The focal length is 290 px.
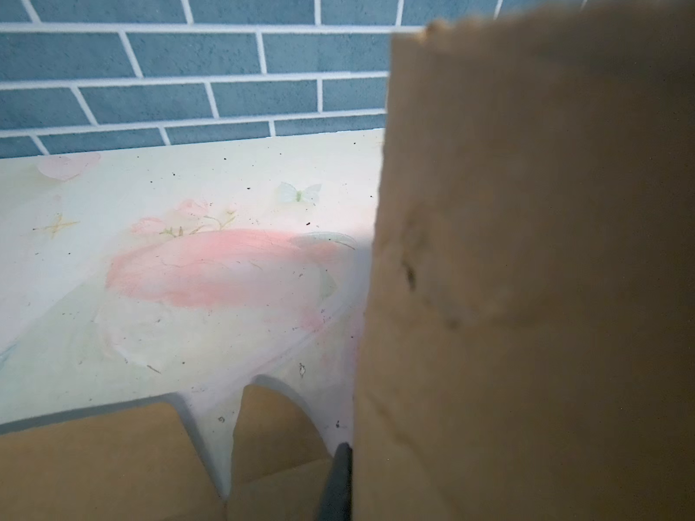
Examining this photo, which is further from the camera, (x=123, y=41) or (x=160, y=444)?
(x=123, y=41)

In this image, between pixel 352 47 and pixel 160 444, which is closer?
pixel 160 444

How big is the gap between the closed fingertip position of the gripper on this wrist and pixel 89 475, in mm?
129

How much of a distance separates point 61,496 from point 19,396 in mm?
70

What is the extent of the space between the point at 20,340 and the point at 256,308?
5.48 inches

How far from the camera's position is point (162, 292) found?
20.8cm

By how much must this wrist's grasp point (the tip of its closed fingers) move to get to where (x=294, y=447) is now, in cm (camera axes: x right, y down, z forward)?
(-2.8, 2.9, 4.9)

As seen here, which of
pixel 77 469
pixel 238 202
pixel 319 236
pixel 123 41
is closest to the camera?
pixel 77 469

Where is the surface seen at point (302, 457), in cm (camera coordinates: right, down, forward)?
(-2.2, 9.0, 13.7)

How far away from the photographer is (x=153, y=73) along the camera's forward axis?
33.0 cm

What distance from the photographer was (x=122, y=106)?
34.2cm

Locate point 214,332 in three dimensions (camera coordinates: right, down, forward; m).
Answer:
(-0.085, 0.044, 0.188)

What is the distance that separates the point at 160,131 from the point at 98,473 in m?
0.35

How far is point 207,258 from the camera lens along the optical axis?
0.23 meters

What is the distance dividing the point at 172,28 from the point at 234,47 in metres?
0.06

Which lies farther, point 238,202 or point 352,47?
point 352,47

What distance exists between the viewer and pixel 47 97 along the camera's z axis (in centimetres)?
32.1

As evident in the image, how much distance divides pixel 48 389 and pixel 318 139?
313mm

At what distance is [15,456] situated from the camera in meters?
0.13

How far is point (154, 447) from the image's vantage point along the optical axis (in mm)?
136

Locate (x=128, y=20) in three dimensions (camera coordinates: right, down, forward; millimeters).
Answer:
(-204, -210, 300)

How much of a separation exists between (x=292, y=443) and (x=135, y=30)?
37.6cm

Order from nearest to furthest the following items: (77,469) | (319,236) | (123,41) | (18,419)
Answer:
(77,469) → (18,419) → (319,236) → (123,41)

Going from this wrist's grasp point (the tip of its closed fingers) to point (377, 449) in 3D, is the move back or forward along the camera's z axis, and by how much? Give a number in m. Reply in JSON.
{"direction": "back", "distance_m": 0.026}

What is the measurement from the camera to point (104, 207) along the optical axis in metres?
0.27

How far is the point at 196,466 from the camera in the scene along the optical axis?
0.13 meters

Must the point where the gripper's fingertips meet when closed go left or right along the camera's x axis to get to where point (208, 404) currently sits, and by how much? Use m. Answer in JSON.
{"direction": "left", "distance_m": 0.078}
